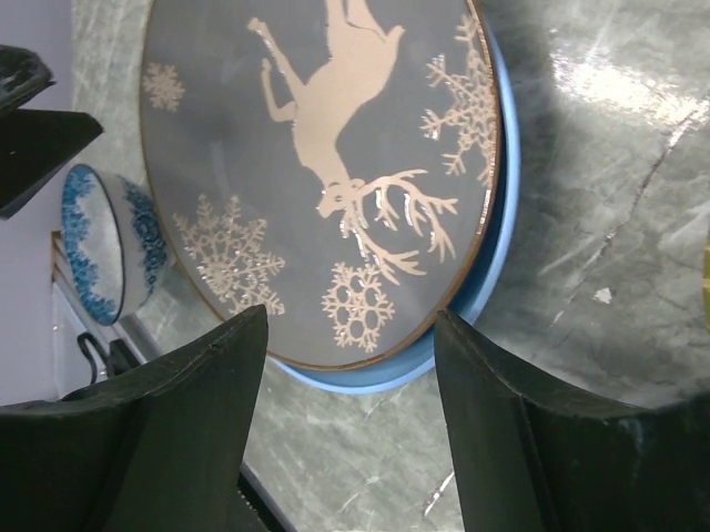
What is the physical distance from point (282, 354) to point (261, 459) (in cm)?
13.4

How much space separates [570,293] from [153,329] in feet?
1.21

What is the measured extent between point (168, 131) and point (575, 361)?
24.0 cm

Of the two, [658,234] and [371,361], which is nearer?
[658,234]

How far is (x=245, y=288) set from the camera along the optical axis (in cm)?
24.6

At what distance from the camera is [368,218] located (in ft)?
0.62

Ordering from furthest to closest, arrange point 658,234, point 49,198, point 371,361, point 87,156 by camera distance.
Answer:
point 49,198
point 87,156
point 371,361
point 658,234

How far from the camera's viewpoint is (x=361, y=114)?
0.18 meters

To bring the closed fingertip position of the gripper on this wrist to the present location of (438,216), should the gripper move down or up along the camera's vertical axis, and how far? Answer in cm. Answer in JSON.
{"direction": "up", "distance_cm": 3.6}

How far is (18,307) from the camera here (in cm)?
56.5

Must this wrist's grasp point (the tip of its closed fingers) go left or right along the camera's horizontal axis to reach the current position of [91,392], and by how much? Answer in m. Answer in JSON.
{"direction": "left", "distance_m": 0.043}

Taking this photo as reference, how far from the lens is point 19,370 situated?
23.87 inches

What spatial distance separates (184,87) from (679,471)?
262mm

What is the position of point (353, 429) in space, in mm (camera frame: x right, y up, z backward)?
(-6, -94, -247)

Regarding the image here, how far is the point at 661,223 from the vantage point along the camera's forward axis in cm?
13.8

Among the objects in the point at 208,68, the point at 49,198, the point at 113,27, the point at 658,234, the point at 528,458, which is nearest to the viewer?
the point at 528,458

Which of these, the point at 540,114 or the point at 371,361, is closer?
the point at 540,114

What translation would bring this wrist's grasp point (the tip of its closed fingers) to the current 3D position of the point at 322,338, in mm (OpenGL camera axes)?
(-15, -18, -67)

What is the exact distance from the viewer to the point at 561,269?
6.30 inches

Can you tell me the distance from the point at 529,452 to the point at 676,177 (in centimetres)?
11.7

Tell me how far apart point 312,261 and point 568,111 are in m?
0.13

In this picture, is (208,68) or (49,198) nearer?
(208,68)

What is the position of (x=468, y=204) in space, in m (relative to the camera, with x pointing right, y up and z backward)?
(0.037, 0.021, -0.153)

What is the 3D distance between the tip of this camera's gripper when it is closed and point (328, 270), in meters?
0.07

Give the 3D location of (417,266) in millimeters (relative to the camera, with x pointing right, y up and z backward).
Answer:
(22, -1, -176)

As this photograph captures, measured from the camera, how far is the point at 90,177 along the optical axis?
32.4 centimetres

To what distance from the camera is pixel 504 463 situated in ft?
0.24
